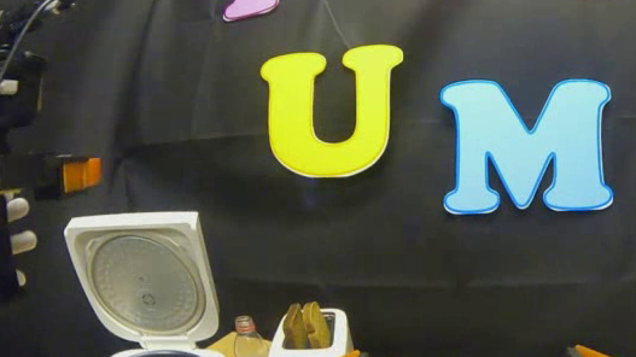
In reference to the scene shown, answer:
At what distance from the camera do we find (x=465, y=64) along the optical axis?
692 mm

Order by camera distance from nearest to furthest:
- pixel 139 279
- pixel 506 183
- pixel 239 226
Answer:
pixel 139 279 < pixel 506 183 < pixel 239 226

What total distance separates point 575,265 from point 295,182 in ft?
1.994

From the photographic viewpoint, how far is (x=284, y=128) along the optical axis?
852 millimetres

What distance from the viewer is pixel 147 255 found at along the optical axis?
53.4cm

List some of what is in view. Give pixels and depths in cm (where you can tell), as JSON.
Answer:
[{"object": "small clear bottle", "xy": [252, 351]}, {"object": "toast slices", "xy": [305, 325], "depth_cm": 58.6}]

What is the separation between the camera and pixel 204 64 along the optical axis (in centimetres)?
97.7

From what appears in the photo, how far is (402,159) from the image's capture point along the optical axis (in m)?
0.747

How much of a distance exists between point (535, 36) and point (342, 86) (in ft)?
1.347

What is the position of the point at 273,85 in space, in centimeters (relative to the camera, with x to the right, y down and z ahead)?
(-11.2, -23.5, 86.7)

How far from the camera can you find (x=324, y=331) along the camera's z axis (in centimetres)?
58.7

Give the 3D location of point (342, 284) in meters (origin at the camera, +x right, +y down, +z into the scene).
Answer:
(0.043, 0.253, 0.810)

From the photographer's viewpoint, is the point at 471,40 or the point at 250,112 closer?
the point at 471,40

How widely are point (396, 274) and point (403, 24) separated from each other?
58.6 cm

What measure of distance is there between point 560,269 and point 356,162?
47.0 centimetres

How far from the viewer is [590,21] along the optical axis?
0.580 meters

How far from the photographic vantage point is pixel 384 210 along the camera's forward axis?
765 mm

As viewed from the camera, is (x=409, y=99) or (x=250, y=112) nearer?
(x=409, y=99)
